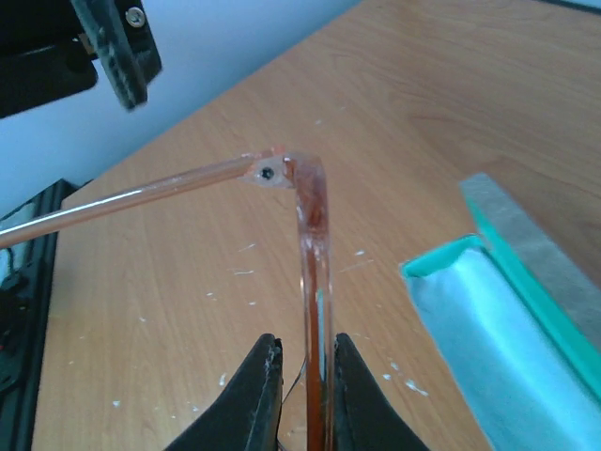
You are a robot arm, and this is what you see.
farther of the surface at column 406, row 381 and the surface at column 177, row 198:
the surface at column 177, row 198
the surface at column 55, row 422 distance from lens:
35.1 centimeters
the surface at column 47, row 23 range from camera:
13.8 centimeters
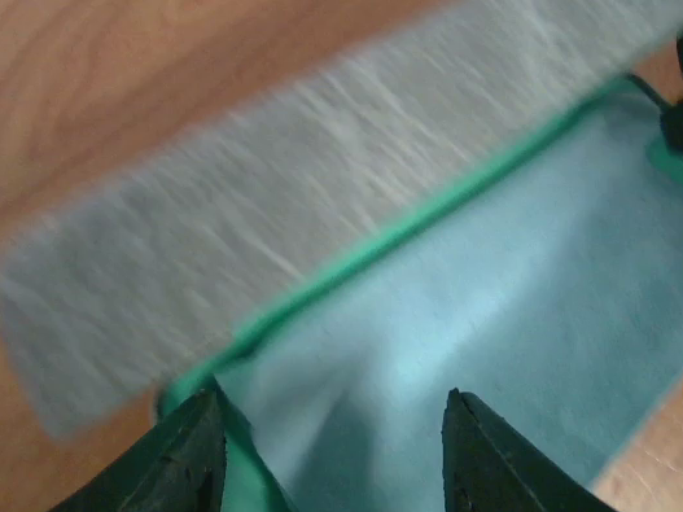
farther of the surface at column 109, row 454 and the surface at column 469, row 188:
the surface at column 469, row 188
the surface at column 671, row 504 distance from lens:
12.7 centimeters
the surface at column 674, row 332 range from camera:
14.5 centimeters
